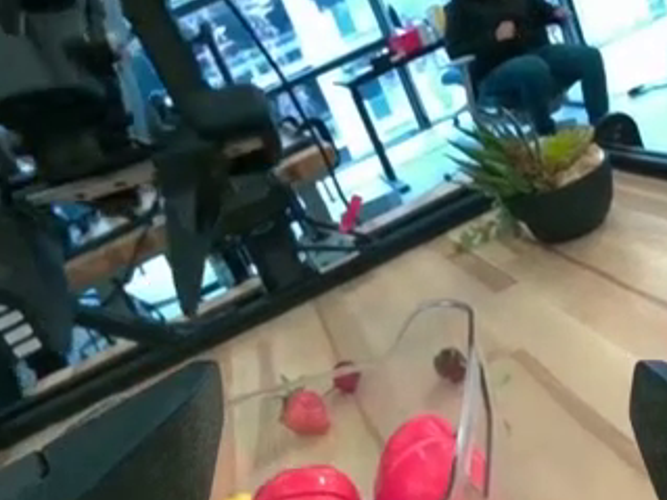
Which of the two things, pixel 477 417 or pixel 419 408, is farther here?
pixel 419 408

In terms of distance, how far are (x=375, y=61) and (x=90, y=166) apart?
359.3 cm

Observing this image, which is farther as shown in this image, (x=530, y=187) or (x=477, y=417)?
(x=530, y=187)

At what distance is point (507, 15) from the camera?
3073mm

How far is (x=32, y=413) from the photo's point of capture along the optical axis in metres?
0.759

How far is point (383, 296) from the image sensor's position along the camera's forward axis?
667 millimetres

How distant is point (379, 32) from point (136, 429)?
3.985 m

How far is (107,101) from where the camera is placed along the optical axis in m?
0.334

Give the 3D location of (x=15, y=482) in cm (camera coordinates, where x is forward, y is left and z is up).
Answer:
(6.7, 3.1, -2.2)

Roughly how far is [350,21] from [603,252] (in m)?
3.529

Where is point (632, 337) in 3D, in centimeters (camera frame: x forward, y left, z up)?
(42.1, -19.1, -5.6)

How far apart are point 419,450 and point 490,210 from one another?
487mm

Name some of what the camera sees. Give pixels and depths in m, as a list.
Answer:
- table (573,385): 0.402 m

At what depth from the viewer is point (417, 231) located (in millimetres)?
763

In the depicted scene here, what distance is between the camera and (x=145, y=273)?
6.012 ft

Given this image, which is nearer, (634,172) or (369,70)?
(634,172)

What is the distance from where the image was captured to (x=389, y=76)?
12.441ft

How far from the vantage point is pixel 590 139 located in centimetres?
59.9
